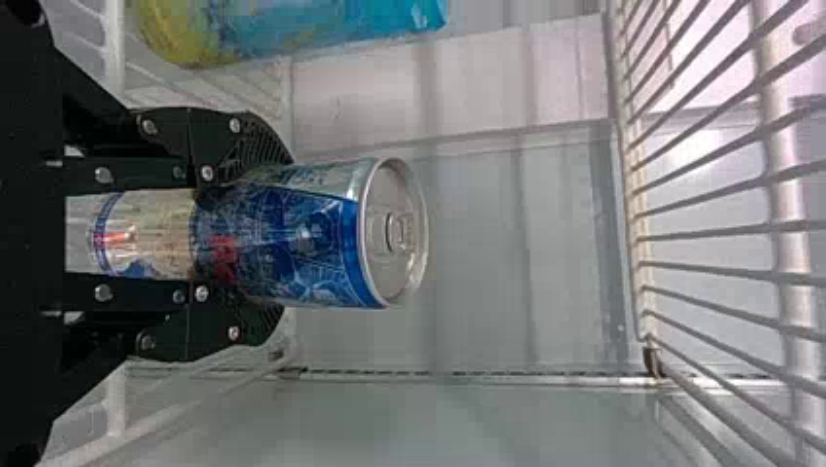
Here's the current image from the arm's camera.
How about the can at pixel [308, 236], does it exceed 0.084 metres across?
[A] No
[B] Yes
A
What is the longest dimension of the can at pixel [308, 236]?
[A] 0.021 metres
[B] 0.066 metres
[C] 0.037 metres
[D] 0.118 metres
D
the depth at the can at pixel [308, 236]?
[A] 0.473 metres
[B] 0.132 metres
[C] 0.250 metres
B
